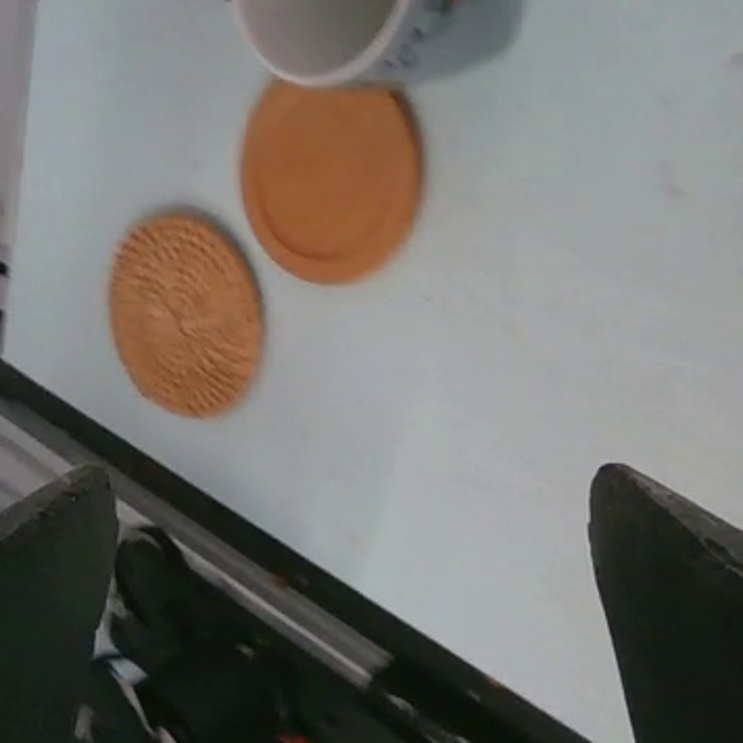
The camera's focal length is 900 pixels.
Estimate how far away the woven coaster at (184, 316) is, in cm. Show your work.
Real size ≈ 9.9 cm
Edges: (186, 209), (186, 416)
Size in pixels = 416 - 209 = 207 px
Distance = focal length * real size / size in pixels = 900 * 9.9 / 207 = 43.0 cm
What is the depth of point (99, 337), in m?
0.471
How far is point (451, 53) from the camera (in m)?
0.291
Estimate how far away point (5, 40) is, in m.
0.528
